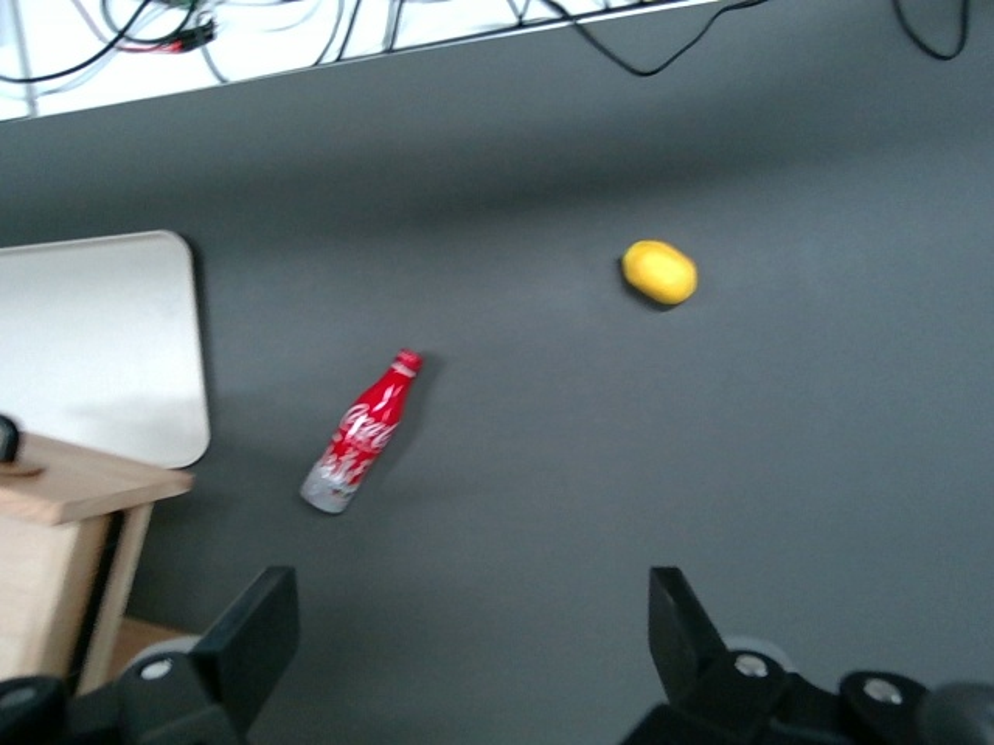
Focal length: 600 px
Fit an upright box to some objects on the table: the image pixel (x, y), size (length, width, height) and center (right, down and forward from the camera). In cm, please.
yellow lemon: [656, 269], [7.8, 5.7, 4.5], [17.5, -10.8, 65.2] cm

